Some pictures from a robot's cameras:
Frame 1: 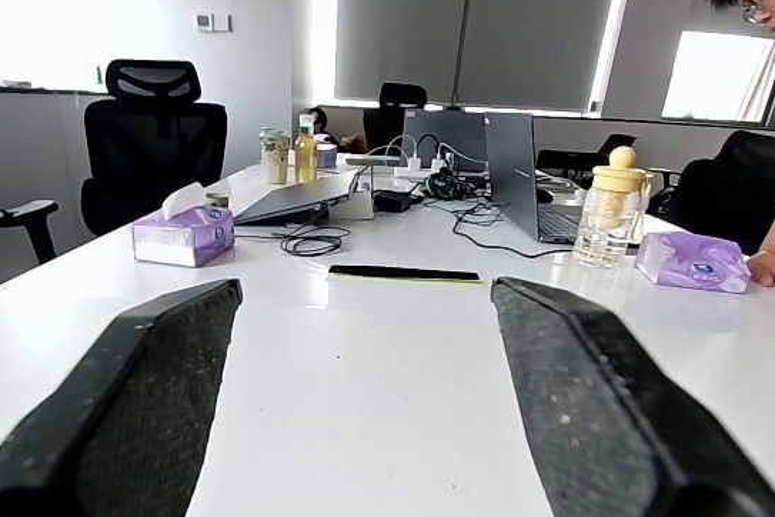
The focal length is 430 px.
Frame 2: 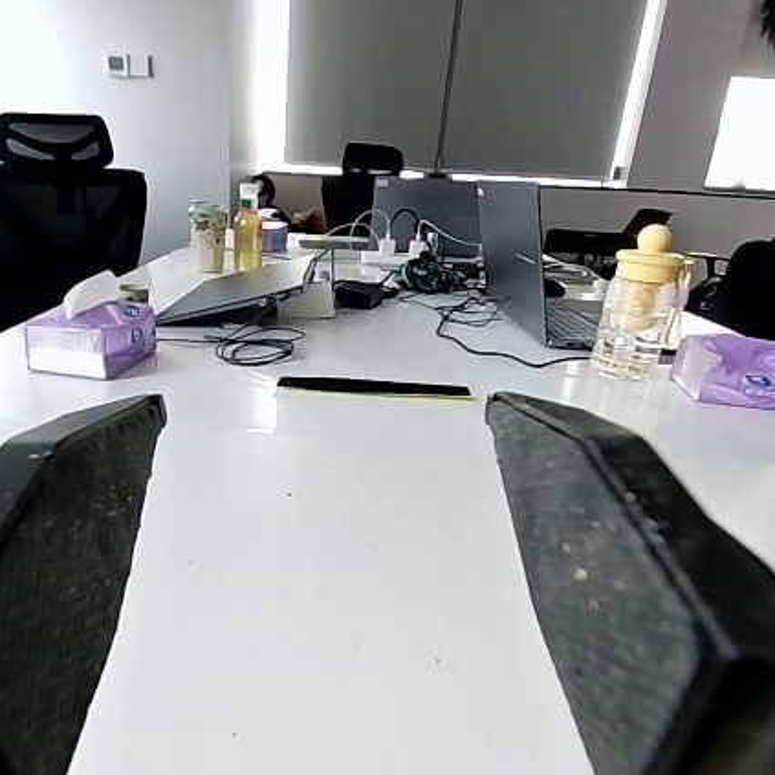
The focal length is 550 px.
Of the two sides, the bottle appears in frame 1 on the right.
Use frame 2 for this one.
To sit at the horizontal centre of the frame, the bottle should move left.
